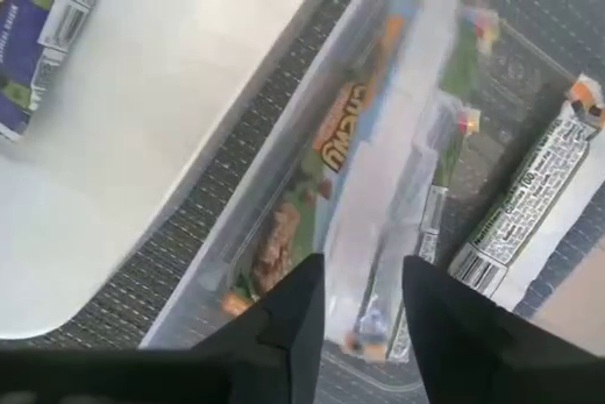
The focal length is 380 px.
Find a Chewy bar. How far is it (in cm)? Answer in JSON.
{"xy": [563, 172], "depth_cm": 15.8}
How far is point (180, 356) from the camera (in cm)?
3.5
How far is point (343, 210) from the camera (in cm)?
13.6
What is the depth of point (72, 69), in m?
0.156
